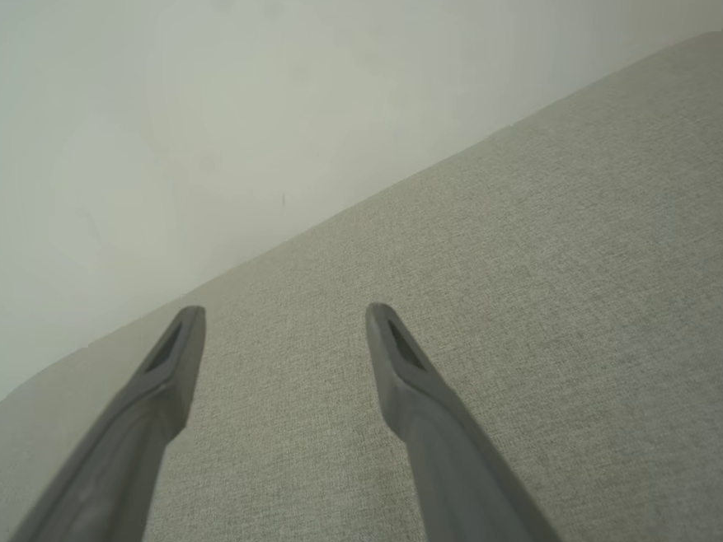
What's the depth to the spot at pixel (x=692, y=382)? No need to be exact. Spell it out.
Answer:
Seventeen centimetres.
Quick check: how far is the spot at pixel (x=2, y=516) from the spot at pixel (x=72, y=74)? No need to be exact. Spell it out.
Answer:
Fifty-two centimetres.
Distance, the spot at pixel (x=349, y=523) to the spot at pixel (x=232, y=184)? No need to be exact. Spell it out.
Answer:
Fifty-two centimetres.
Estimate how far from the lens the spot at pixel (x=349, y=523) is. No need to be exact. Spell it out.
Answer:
Seventeen centimetres.
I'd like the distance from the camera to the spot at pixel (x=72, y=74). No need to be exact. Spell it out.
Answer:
Fifty centimetres.
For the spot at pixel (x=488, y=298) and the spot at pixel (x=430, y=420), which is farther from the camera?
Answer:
The spot at pixel (x=488, y=298).
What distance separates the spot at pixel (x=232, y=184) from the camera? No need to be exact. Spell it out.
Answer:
Sixty centimetres.
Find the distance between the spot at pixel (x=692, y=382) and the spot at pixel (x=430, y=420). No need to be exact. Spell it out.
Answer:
Fifteen centimetres.
